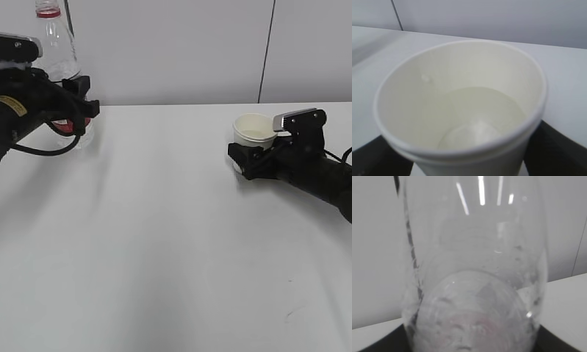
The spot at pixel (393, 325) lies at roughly 12.3 in from the camera.
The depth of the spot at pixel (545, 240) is 15.2 in.
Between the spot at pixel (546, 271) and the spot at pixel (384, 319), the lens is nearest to the spot at pixel (384, 319).
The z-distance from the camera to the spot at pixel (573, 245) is 16.6 in.
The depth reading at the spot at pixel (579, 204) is 14.6 in.
